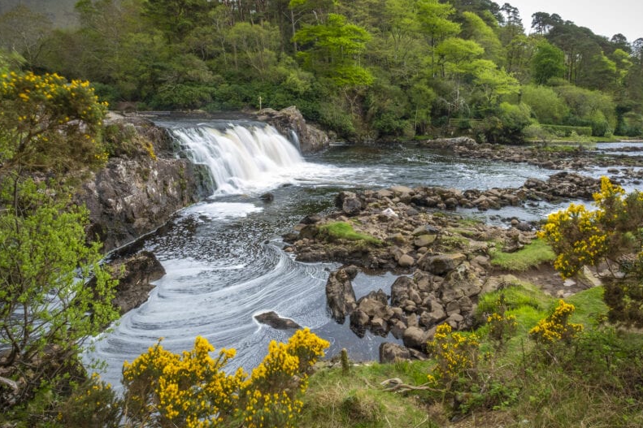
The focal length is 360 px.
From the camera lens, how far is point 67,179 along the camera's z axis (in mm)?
6569

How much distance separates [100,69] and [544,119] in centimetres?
5643

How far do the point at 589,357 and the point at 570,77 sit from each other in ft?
245

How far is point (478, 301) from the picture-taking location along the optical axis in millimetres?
8506

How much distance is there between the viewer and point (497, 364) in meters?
5.29

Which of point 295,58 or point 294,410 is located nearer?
point 294,410

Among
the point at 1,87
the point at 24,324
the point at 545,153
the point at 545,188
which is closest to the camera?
the point at 24,324

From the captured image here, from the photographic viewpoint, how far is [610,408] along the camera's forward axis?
3.34 meters

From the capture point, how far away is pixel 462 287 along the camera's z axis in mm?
9253

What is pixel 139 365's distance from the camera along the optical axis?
170 inches

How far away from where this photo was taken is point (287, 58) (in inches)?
1638

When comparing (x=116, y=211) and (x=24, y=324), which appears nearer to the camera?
(x=24, y=324)

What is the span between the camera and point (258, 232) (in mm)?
14730

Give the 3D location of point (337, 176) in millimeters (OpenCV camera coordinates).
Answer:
(1239, -2614, 25041)

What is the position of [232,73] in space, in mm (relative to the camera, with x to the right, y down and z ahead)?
(-9936, -16130, 42174)

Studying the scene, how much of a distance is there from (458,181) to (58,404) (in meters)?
23.1

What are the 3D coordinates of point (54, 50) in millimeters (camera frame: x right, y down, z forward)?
(-28865, -17836, 42013)

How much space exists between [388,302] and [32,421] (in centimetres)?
722

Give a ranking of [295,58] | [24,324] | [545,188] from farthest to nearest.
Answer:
[295,58], [545,188], [24,324]

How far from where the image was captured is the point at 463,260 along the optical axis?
10.6 m

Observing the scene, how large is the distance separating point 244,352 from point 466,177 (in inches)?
831

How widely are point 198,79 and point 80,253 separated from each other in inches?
1548

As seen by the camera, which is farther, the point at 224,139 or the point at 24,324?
the point at 224,139
